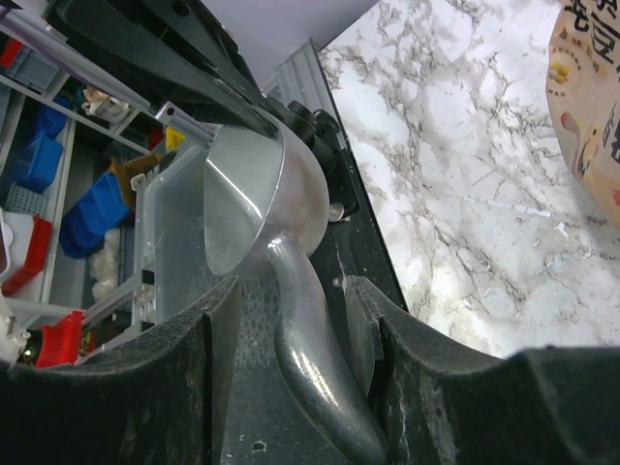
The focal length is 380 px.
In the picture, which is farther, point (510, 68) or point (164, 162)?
point (164, 162)

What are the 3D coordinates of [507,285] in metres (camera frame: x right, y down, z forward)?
(0.196, 0.051, 0.380)

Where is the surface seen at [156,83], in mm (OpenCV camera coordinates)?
(-95, -92, 233)

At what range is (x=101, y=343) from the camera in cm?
88.8

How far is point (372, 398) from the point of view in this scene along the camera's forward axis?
98 mm

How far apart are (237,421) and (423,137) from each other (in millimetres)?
471

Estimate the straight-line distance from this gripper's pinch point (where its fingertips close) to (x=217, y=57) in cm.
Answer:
14.5

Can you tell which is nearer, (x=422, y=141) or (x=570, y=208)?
(x=570, y=208)

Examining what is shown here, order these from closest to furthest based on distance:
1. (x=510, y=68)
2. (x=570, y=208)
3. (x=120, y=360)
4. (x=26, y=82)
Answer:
(x=120, y=360) < (x=570, y=208) < (x=510, y=68) < (x=26, y=82)

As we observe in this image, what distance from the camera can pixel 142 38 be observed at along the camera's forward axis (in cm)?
20.4

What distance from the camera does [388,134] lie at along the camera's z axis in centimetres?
53.1

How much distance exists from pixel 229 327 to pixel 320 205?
7.7 centimetres

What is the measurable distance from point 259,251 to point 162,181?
834 mm

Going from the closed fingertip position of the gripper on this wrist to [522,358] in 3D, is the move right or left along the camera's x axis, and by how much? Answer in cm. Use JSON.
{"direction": "right", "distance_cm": 2.7}

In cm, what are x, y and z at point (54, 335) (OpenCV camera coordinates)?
(-59.3, 23.4, 87.0)

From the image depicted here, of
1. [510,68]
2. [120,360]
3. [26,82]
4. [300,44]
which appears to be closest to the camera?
[120,360]

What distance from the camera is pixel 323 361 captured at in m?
0.106

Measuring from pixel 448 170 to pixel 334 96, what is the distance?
10.17 inches

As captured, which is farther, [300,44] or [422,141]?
[300,44]

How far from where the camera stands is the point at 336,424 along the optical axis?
3.80 inches

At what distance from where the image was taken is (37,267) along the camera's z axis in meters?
1.766

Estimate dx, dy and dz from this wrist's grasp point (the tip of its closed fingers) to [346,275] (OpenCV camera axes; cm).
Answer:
(5.2, 3.6, 35.2)

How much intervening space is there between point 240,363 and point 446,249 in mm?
345

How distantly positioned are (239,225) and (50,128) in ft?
8.432

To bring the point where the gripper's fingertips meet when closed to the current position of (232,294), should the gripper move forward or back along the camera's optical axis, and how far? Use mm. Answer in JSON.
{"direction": "back", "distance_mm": 24}

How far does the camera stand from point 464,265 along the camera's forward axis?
41.2 cm

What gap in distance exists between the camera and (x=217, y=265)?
0.606ft
